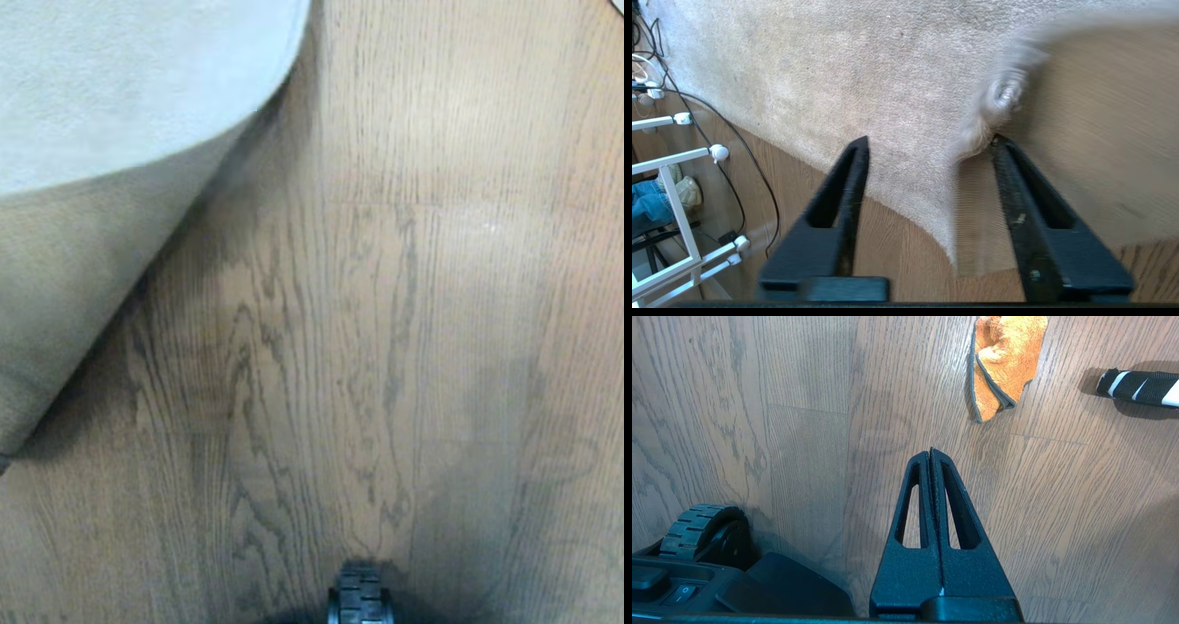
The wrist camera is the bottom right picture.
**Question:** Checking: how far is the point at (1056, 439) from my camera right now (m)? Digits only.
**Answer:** 0.429

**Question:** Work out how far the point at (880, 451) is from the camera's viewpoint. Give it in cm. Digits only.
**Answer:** 44.7

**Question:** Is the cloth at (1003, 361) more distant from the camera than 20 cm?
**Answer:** yes

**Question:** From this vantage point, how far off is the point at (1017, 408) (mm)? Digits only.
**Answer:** 414

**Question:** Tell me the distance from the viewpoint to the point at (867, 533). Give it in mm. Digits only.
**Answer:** 504

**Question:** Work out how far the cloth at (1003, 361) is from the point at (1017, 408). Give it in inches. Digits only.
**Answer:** 3.9

